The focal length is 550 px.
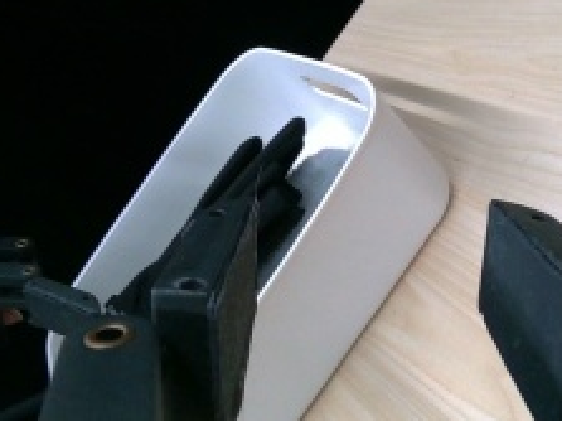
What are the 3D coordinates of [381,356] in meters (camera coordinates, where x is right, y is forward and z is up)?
(0.060, 0.320, -0.086)

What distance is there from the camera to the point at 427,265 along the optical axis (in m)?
0.326

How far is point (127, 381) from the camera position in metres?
0.062

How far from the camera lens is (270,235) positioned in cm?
32.5

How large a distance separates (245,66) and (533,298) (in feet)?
1.214

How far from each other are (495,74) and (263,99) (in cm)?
17.8

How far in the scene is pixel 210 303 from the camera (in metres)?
0.071

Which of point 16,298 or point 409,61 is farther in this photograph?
point 409,61

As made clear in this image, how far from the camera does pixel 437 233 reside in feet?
1.090

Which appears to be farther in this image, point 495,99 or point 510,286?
point 495,99

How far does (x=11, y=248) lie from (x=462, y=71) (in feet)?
1.006

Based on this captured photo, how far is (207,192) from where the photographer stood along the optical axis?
1.229 ft

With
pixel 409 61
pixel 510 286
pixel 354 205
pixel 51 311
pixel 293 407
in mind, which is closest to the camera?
pixel 510 286

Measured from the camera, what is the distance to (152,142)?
1.040 m

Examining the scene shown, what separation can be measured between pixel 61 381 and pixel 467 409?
0.822 feet

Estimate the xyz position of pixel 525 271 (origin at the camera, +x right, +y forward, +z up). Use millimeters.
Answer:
(39, 84, -10)

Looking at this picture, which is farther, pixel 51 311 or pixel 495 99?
pixel 495 99

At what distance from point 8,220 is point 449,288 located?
0.900 meters

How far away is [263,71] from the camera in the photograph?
1.381 ft

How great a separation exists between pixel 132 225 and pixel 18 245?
17.0 centimetres

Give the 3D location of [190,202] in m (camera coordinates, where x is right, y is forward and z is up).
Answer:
(-0.073, 0.451, 0.006)

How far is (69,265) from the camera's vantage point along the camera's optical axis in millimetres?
1071

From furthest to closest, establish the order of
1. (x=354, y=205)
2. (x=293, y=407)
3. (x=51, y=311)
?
(x=293, y=407), (x=354, y=205), (x=51, y=311)
